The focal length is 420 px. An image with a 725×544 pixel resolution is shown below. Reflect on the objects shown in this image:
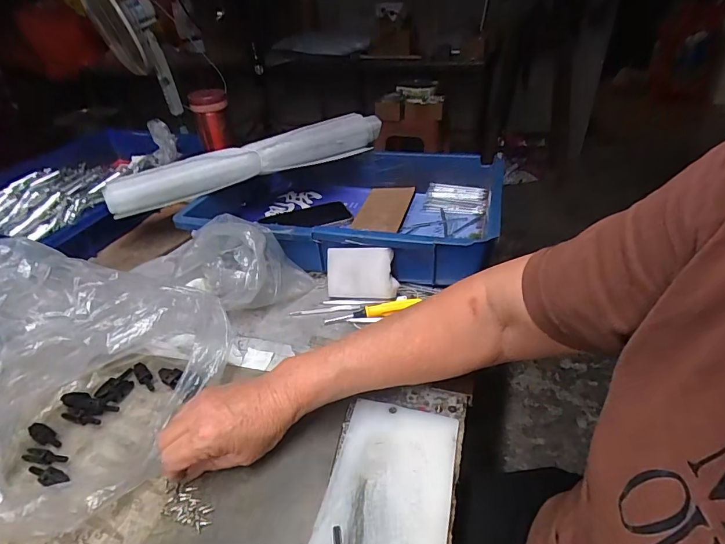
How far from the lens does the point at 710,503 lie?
0.177m

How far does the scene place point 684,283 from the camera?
20.4 centimetres

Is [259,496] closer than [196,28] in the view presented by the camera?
Yes

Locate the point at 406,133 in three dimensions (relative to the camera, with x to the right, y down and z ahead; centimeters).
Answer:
(18.0, -56.7, 171.1)

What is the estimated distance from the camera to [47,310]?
0.374 metres

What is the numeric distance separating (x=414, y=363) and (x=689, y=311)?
0.190 metres

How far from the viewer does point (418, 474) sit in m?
0.329

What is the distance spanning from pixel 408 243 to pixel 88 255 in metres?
0.461

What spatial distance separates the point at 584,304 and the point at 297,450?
0.256m

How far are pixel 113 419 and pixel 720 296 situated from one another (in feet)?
1.526

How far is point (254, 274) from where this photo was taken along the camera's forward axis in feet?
1.556

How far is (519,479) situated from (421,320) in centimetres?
23.6

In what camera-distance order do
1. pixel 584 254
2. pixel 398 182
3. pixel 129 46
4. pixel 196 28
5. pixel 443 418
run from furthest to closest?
1. pixel 196 28
2. pixel 129 46
3. pixel 398 182
4. pixel 443 418
5. pixel 584 254

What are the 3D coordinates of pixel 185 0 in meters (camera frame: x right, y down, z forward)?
(-0.677, -1.039, 1.599)

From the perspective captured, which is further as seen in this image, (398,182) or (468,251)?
(398,182)

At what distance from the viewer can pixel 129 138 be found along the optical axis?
84.6 cm

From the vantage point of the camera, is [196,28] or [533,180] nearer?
[196,28]

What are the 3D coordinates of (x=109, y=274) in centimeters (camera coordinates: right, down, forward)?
(-25.3, 0.2, 41.8)

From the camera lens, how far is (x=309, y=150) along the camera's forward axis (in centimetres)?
66.1

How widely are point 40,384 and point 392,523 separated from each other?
313 mm

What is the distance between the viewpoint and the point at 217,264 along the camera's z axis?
0.514 m

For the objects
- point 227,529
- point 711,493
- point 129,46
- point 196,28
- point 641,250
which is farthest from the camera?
point 196,28

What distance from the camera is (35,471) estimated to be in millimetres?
350
